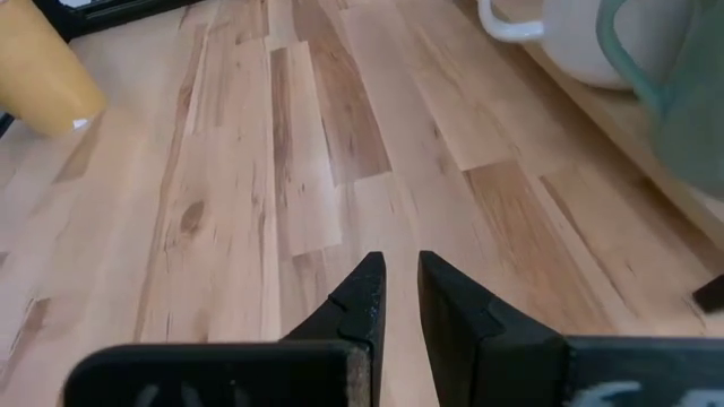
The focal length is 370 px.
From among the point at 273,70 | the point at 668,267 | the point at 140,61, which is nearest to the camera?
the point at 668,267

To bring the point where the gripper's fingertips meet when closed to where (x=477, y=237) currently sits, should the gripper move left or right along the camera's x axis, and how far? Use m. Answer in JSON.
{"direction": "right", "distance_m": 0.054}

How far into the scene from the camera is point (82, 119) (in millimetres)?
389

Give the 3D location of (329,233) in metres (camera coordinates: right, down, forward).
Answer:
(-0.026, 0.019, 0.241)

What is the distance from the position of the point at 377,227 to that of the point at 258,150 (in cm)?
13.5

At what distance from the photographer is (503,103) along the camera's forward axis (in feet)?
0.939

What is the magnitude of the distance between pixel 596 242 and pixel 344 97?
23.0 cm

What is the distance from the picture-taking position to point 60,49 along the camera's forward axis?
0.360 m

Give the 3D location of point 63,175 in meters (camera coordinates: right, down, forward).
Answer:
(-0.286, -0.027, 0.340)

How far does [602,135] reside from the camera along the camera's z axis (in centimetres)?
24.8

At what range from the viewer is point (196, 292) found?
23.2cm

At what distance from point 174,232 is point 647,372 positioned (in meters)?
0.288

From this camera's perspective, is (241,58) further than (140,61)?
No

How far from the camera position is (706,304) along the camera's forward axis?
6.68 inches

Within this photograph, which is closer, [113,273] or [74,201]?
[113,273]

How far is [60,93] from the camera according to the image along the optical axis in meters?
0.366

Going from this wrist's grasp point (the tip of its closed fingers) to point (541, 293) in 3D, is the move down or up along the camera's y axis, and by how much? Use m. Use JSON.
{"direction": "down", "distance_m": 0.028}

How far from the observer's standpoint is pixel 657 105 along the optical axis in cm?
16.5

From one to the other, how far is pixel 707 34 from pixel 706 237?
113 mm

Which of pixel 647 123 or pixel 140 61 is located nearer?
pixel 647 123

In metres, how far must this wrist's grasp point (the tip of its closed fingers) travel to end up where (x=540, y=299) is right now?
0.116

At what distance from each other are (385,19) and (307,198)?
10.09 inches

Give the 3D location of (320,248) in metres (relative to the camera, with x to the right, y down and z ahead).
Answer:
(-0.031, 0.028, 0.235)

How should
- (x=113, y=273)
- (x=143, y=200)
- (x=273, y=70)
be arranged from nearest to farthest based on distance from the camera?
(x=113, y=273)
(x=143, y=200)
(x=273, y=70)

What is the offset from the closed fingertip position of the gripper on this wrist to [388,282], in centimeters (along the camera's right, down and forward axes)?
(0.1, 2.6, 10.2)

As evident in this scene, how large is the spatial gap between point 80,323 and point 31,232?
12.5cm

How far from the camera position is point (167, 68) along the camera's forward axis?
1.438 feet
